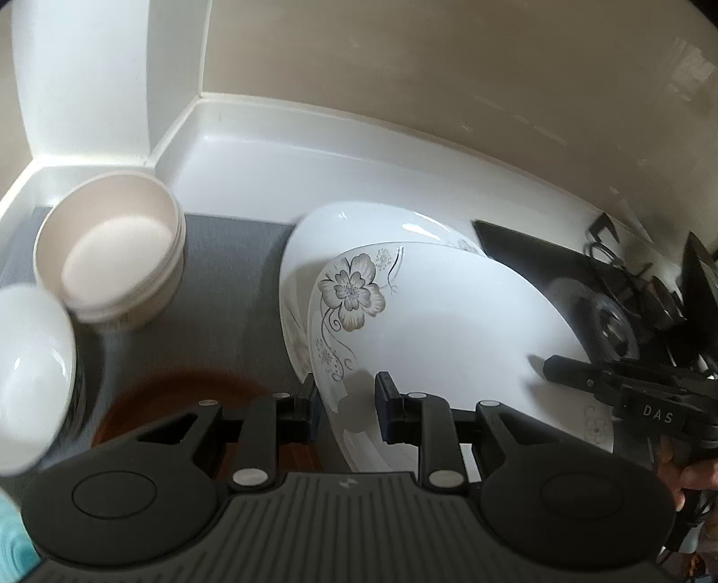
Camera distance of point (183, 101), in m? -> 0.26 meters
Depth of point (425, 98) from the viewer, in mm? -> 340 millimeters
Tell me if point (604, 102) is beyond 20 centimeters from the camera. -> Yep
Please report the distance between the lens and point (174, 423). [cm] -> 8 centimeters
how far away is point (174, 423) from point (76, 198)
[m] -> 0.22 meters
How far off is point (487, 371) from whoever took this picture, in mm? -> 204 millimeters
